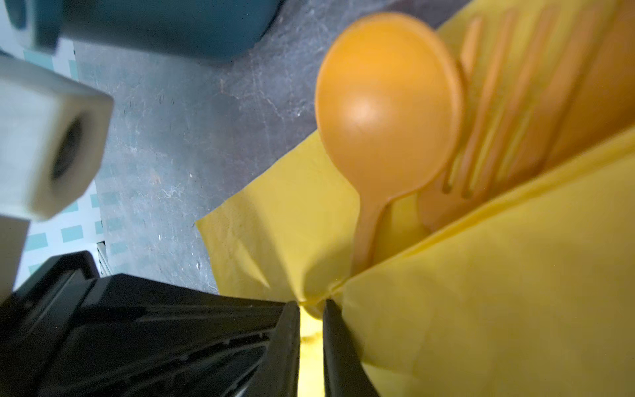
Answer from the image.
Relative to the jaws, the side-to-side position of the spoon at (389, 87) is 2 centimeters right.
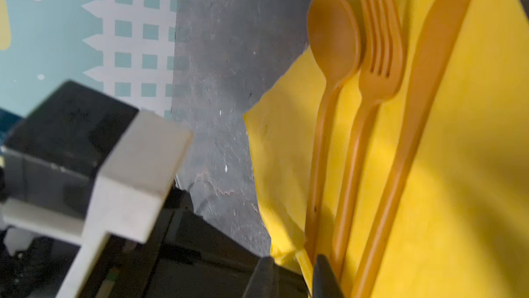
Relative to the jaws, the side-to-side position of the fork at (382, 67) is 4 centimeters right.
